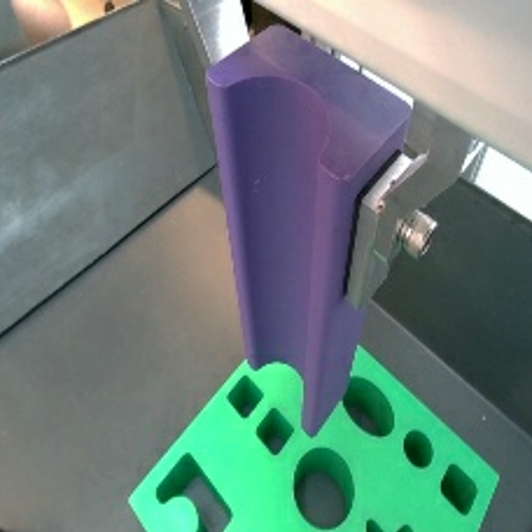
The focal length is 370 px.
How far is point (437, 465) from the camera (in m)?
0.318
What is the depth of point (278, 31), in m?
0.130
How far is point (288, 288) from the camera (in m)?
0.181
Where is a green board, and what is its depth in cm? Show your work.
Position in the image: (243, 495)
Endpoints: (150, 472), (493, 472)
Span in the image = 493 - 150 = 343 px
Actual span ~ 29.9 cm
Distance = focal length * actual span / span in the image = 370 * 29.9 / 343 = 32.3 cm
